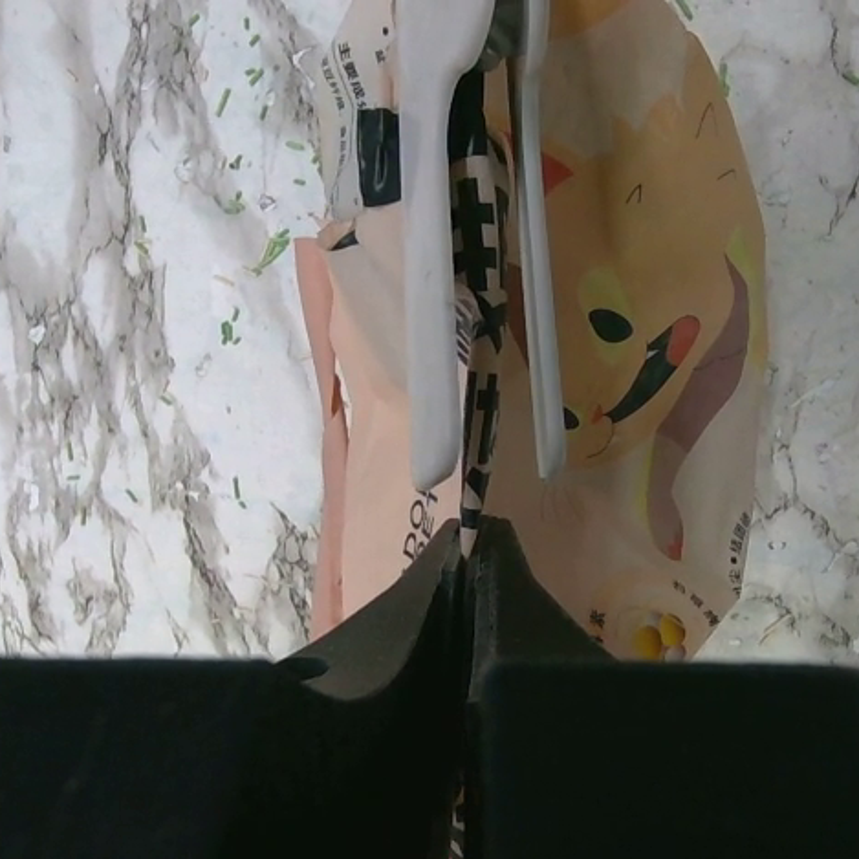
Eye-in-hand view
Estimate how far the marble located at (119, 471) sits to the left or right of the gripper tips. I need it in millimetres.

183 mm left

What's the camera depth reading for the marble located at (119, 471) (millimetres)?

about 352 mm

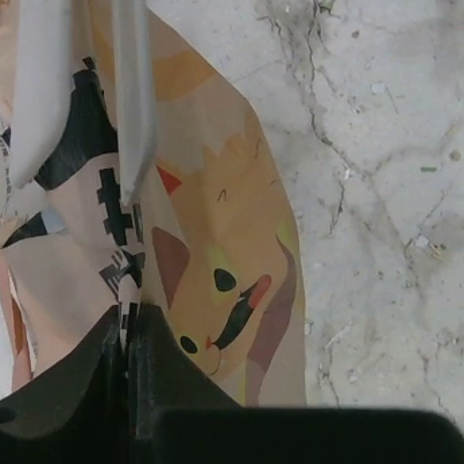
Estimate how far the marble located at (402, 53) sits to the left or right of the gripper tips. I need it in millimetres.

137 mm right

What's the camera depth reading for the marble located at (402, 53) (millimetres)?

about 274 mm

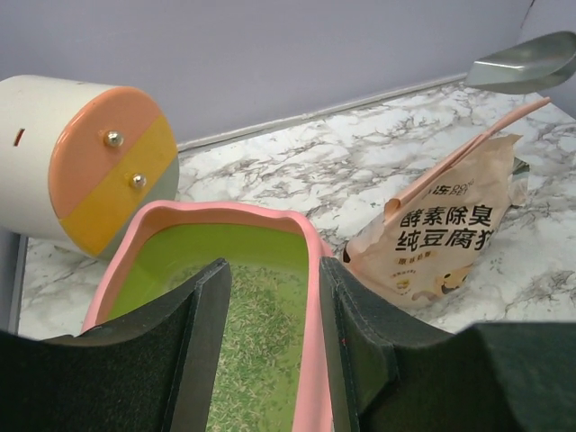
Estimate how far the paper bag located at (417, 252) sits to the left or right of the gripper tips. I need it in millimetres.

145 mm right

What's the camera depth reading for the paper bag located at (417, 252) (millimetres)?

about 382 mm

